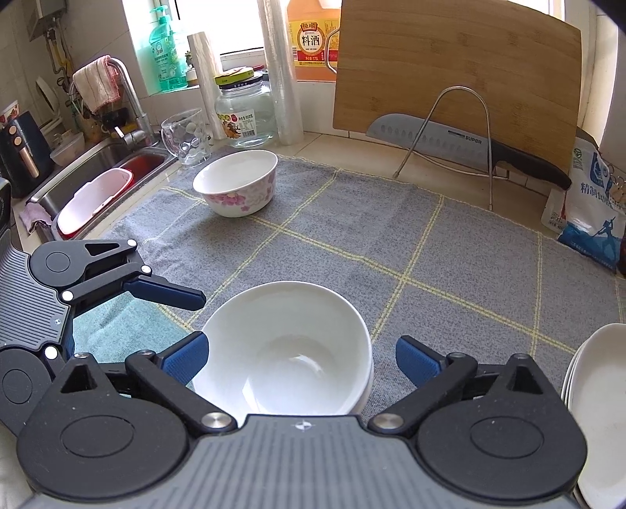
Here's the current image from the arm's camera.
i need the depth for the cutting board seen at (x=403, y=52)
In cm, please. 29.9 centimeters
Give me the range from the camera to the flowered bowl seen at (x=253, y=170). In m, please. 0.388 meters
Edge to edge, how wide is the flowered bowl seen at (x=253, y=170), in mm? 89 millimeters
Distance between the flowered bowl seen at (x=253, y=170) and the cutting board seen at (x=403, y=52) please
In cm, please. 27.3 centimeters
